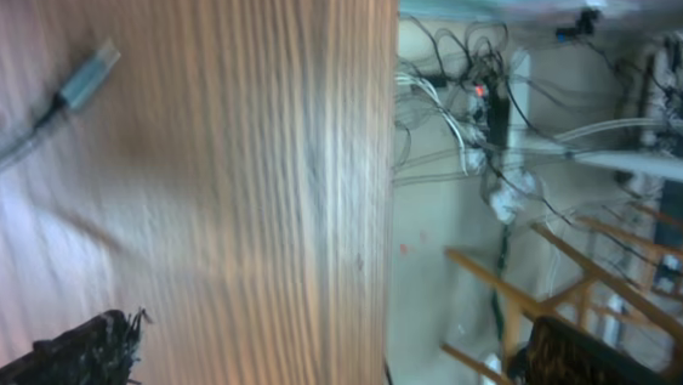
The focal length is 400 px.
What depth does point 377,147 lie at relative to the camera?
233mm

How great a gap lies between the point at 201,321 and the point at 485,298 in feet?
4.633

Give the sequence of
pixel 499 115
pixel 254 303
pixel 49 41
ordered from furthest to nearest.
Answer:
pixel 499 115 > pixel 254 303 > pixel 49 41

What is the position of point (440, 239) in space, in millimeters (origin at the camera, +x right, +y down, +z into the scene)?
(313, 149, 1243)

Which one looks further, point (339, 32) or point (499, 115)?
point (499, 115)

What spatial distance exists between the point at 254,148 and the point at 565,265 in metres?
1.789

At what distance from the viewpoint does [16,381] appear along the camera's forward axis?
0.061 m

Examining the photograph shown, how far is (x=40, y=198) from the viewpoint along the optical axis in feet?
0.523

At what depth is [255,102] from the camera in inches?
7.50

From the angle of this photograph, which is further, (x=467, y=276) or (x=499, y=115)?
(x=467, y=276)

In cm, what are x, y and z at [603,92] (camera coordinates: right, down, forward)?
(99.0, -37.6, 147.7)

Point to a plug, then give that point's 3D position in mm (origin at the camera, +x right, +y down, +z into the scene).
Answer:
(89, 74), at (-100, -47, 154)

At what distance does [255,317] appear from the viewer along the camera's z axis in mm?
221

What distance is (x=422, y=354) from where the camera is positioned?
133.9cm

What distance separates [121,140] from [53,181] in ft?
0.102

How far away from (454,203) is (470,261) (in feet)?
0.626

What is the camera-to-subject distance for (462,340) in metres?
1.439

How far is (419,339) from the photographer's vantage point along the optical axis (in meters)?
1.312
